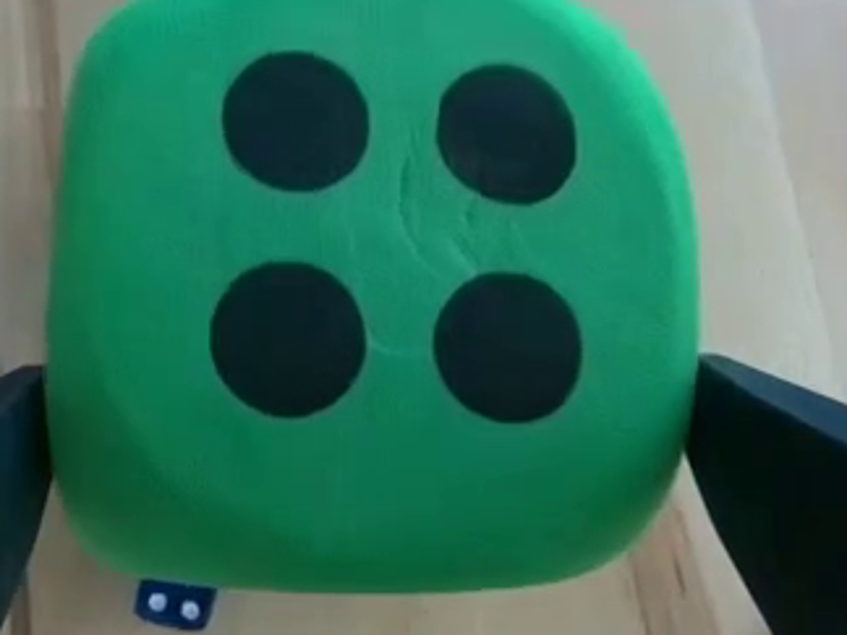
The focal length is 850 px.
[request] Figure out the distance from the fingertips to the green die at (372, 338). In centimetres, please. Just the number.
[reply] 1.8
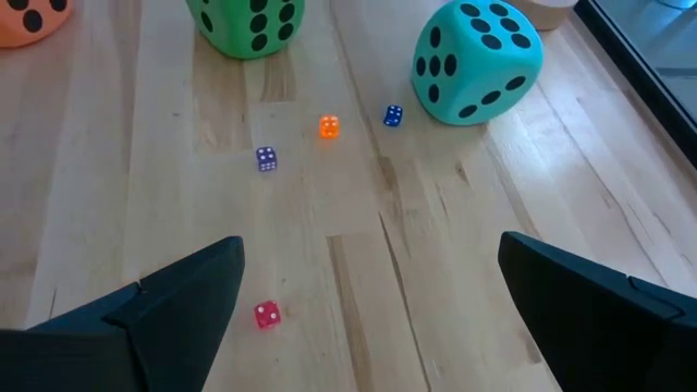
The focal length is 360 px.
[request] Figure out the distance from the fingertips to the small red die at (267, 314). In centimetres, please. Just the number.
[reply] 13.0
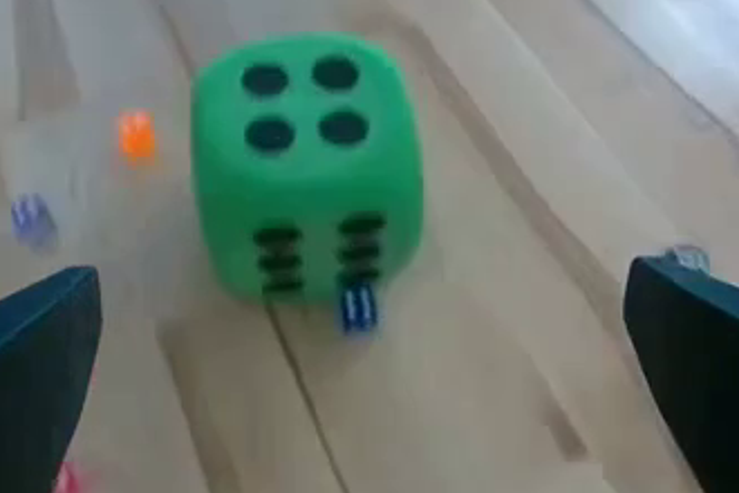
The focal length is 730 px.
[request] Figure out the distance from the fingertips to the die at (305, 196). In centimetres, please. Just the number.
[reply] 12.9
